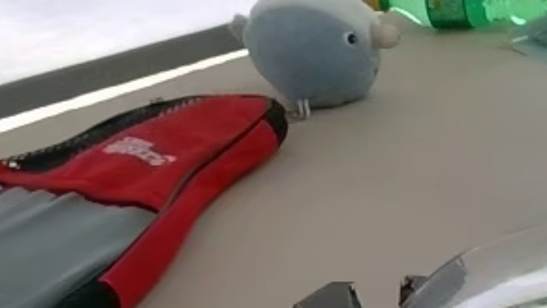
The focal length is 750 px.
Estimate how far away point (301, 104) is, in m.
0.436
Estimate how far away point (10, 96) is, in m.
0.649
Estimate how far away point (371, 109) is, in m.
0.427
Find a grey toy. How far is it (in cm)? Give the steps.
Position in the image: (312, 40)
Edges: (271, 82), (361, 2)
Apparent span = √((361 − 271)² + (82 − 2)²) = 120 px
Real span ≈ 6.8 cm
Depth = focal length × real span / apparent span = 750 × 6.8 / 120 = 42.5 cm
